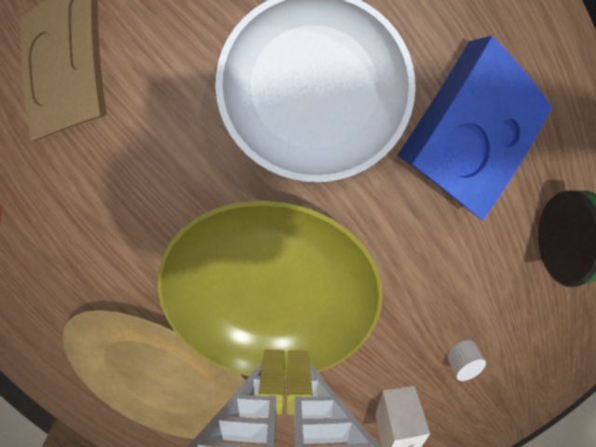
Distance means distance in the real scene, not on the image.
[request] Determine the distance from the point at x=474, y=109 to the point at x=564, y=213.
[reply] 137 millimeters.
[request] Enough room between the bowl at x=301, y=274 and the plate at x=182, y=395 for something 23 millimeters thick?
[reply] No.
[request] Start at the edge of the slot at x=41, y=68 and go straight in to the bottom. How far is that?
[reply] 3 millimeters.
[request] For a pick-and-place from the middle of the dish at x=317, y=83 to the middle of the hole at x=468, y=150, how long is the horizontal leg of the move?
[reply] 105 millimeters.
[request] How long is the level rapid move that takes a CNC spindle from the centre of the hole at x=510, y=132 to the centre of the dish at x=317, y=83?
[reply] 136 millimeters.
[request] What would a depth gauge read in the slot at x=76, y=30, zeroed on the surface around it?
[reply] 3 millimeters.
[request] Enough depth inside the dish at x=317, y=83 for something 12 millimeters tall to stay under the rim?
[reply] Yes.
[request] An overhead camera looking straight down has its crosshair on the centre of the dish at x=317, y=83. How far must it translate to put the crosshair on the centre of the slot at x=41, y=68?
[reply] 227 millimeters.
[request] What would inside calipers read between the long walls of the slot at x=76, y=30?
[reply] 18 millimeters.
